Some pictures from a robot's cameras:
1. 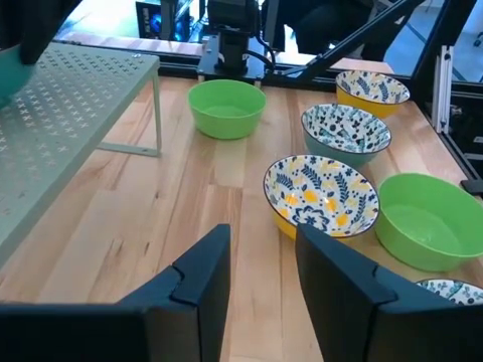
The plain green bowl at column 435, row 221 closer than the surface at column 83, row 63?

no

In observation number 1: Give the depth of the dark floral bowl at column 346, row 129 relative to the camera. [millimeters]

491 mm

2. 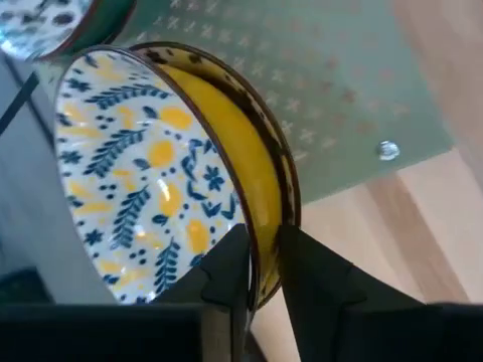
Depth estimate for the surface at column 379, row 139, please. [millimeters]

144 mm

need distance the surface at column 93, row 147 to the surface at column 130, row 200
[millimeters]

33 mm

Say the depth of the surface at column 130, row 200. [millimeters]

170 mm

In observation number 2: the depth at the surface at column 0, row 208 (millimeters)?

2315 mm

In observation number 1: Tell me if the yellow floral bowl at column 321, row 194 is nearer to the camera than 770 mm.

yes

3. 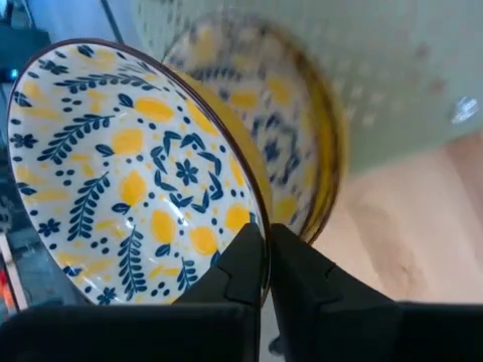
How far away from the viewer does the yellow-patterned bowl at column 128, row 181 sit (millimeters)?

163 mm

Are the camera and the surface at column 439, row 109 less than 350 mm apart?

yes

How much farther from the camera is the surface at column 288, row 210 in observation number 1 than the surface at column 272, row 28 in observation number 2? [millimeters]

225 mm

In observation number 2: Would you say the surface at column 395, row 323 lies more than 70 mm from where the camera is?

no

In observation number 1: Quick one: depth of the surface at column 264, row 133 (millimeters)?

512 mm

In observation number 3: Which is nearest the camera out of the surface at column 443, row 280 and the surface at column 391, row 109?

the surface at column 391, row 109

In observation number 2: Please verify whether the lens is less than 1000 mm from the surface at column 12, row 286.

no

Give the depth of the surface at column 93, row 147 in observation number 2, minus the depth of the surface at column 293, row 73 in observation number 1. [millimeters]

-476 mm

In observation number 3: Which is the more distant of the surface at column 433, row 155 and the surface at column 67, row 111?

the surface at column 433, row 155

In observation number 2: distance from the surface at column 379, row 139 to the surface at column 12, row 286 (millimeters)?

2724 mm

